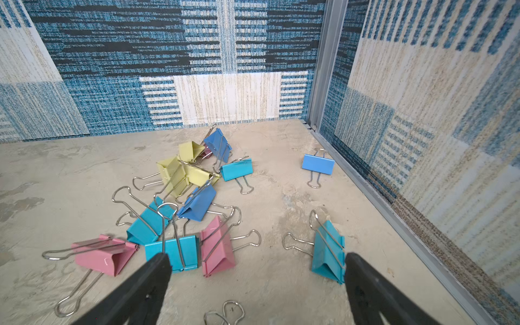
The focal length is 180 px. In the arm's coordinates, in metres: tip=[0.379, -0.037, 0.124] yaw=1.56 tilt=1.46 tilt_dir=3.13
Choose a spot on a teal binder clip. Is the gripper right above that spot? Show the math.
Teal binder clip: at (329, 243)
Spot straight below the gripper: below the image
Gap right in the image ~ 0.080 m
Gap up in the image ~ 0.072 m
Image right, in the arm's axes = (cos(yaw), sin(yaw)) = (cos(1.56), sin(1.56)) = (0.011, 1.000)
Image up, in the arm's axes = (-sin(yaw), cos(yaw)) = (-1.000, 0.011)
Move = gap right * image right + gap up * image up = 0.080 * (0.011, 1.000) + 0.072 * (-1.000, 0.011) = (-0.071, 0.081) m
Goal = tip + move = (0.379, -0.037) + (-0.071, 0.081) = (0.308, 0.044) m
Length of the move = sqrt((-0.071)**2 + 0.081**2) = 0.108 m
Lined up (within 0.02 m)? 0.108 >= 0.02, so no
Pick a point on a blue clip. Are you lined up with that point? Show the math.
Blue clip: at (317, 164)
Spot straight below the gripper: below the image
Gap right in the image ~ 0.104 m
Gap up in the image ~ 0.211 m
Image right, in the arm's axes = (cos(yaw), sin(yaw)) = (cos(1.56), sin(1.56)) = (0.011, 1.000)
Image up, in the arm's axes = (-sin(yaw), cos(yaw)) = (-1.000, 0.011)
Move = gap right * image right + gap up * image up = 0.104 * (0.011, 1.000) + 0.211 * (-1.000, 0.011) = (-0.210, 0.106) m
Goal = tip + move = (0.379, -0.037) + (-0.210, 0.106) = (0.169, 0.069) m
Length of the move = sqrt((-0.210)**2 + 0.106**2) = 0.235 m
Lined up (within 0.02 m)? 0.235 >= 0.02, so no
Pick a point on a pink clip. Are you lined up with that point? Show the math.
Pink clip: at (107, 260)
Spot straight below the gripper: below the image
Gap right in the image ~ -0.151 m
Gap up in the image ~ 0.050 m
Image right, in the arm's axes = (cos(yaw), sin(yaw)) = (cos(1.56), sin(1.56)) = (0.011, 1.000)
Image up, in the arm's axes = (-sin(yaw), cos(yaw)) = (-1.000, 0.011)
Move = gap right * image right + gap up * image up = -0.151 * (0.011, 1.000) + 0.050 * (-1.000, 0.011) = (-0.052, -0.150) m
Goal = tip + move = (0.379, -0.037) + (-0.052, -0.150) = (0.327, -0.187) m
Length of the move = sqrt((-0.052)**2 + (-0.150)**2) = 0.159 m
Lined up (within 0.02 m)? 0.159 >= 0.02, so no
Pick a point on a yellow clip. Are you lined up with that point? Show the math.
Yellow clip: at (190, 149)
Spot straight below the gripper: below the image
Gap right in the image ~ -0.113 m
Gap up in the image ~ 0.216 m
Image right, in the arm's axes = (cos(yaw), sin(yaw)) = (cos(1.56), sin(1.56)) = (0.011, 1.000)
Image up, in the arm's axes = (-sin(yaw), cos(yaw)) = (-1.000, 0.011)
Move = gap right * image right + gap up * image up = -0.113 * (0.011, 1.000) + 0.216 * (-1.000, 0.011) = (-0.217, -0.111) m
Goal = tip + move = (0.379, -0.037) + (-0.217, -0.111) = (0.162, -0.148) m
Length of the move = sqrt((-0.217)**2 + (-0.111)**2) = 0.244 m
Lined up (within 0.02 m)? 0.244 >= 0.02, so no
